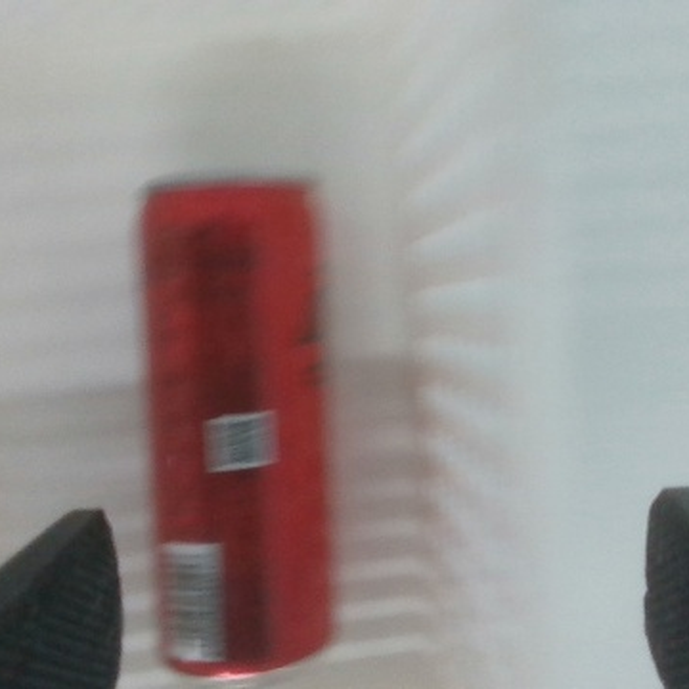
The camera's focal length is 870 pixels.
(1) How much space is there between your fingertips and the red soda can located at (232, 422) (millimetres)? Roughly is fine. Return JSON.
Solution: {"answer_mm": 107}
